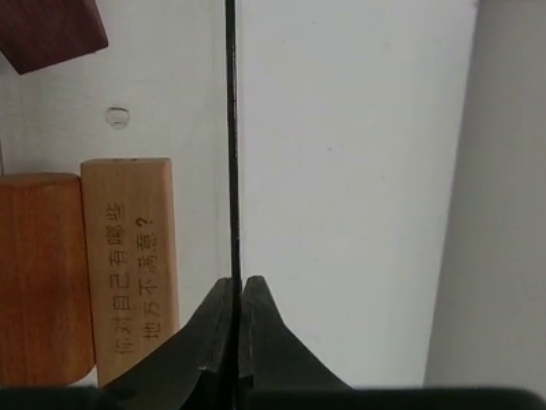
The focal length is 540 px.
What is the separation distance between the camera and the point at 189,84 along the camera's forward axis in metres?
0.230

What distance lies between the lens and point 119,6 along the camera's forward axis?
0.645 feet

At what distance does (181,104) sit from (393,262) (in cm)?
28.1

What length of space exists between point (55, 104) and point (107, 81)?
2.3 cm

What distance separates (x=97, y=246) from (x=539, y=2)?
569 mm

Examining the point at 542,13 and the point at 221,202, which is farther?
the point at 542,13

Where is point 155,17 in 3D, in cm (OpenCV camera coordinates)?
(-4.6, -7.3, 21.1)

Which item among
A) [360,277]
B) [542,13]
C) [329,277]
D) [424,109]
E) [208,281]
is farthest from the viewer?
[542,13]

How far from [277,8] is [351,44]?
88 mm

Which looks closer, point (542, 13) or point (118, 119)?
point (118, 119)

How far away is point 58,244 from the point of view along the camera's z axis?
0.492ft

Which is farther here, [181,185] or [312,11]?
[312,11]

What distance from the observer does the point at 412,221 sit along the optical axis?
487 millimetres

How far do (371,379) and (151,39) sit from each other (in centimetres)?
33.8

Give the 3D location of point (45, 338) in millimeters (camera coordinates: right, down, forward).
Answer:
(-64, 38, 151)

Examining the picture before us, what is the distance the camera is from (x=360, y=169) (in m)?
0.383

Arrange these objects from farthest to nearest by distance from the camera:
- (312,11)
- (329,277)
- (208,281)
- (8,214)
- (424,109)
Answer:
(424,109)
(329,277)
(312,11)
(208,281)
(8,214)

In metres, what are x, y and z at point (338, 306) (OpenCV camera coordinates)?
(0.045, 0.070, 0.374)

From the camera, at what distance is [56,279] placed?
5.94 inches

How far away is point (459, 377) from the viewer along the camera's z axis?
0.570 metres

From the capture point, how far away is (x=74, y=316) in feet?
0.512

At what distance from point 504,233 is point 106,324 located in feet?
1.619

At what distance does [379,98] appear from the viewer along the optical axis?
15.67 inches
